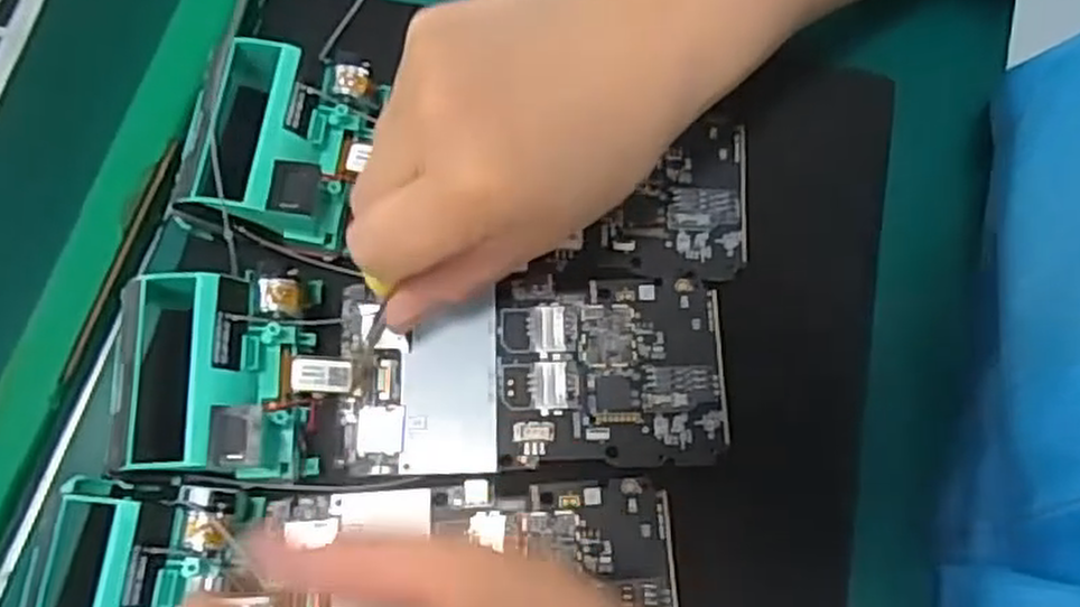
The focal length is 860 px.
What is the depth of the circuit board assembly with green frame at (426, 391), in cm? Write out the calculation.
Edge pixels: (115, 375), (722, 383)
Physical span ≈ 20.3 cm
Span in the image = sqrt((722 - 115)^2 + (383 - 375)^2) = 607 px
Depth = focal length * physical span / span in the image = 860 * 20.3 / 607 = 28.8 cm
